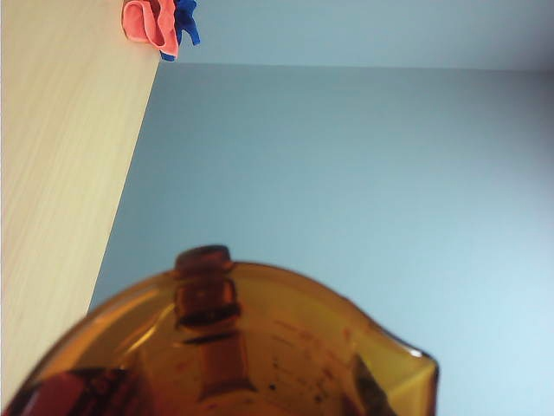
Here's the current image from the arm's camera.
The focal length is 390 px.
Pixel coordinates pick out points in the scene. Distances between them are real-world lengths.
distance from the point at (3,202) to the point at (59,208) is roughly 9.3 cm
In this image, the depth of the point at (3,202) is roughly 38.9 cm.
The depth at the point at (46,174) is 45.4 cm.
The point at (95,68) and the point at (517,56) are 229.9 cm apart.
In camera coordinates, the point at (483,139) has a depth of 201.1 cm.
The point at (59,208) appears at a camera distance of 48.1 cm.
